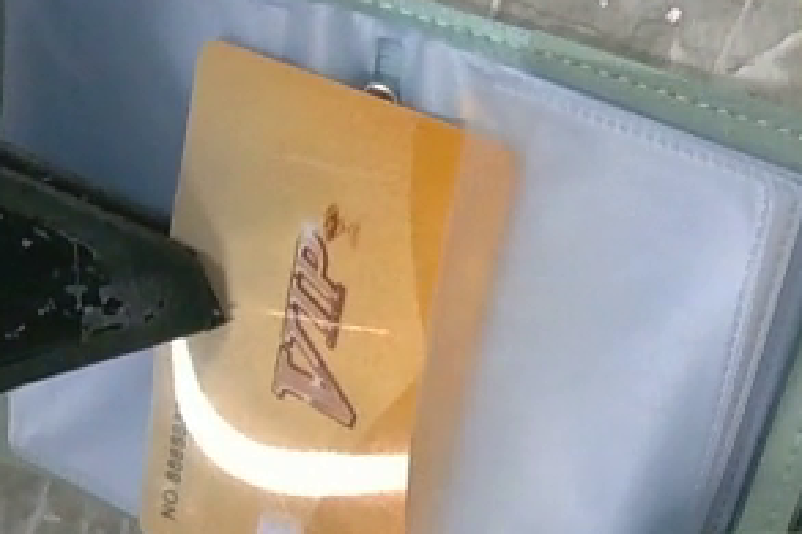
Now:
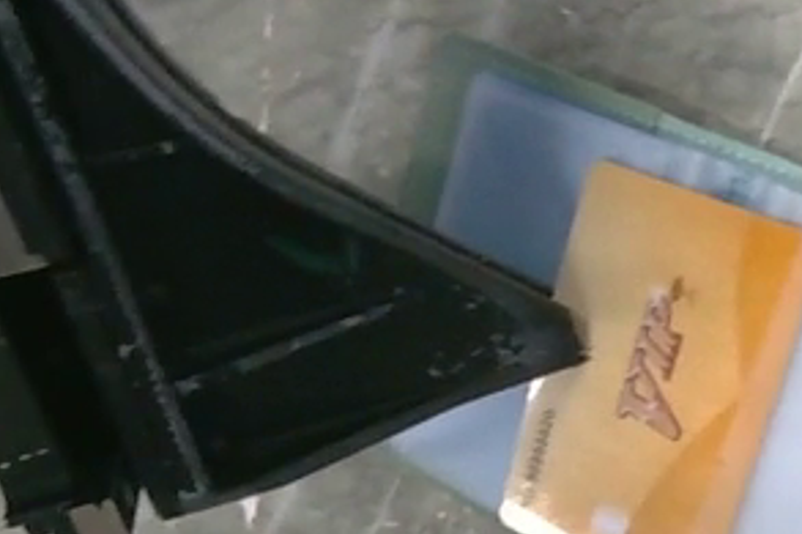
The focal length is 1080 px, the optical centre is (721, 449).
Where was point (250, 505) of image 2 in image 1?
out of view
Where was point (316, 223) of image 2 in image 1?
moved
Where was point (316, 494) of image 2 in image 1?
out of view
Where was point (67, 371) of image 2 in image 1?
out of view
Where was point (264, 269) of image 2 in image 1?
out of view
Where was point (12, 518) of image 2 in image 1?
moved
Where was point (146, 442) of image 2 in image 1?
moved
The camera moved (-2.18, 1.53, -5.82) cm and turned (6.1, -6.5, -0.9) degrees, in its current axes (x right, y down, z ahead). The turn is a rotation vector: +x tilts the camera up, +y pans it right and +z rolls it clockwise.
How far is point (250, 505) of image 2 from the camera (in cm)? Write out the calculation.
In image 1: out of view, so can't triangulate
Depth ≈ 30.4 cm
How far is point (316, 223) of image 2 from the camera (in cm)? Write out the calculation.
In image 1: it moved, so can't triangulate
Depth ≈ 19.3 cm
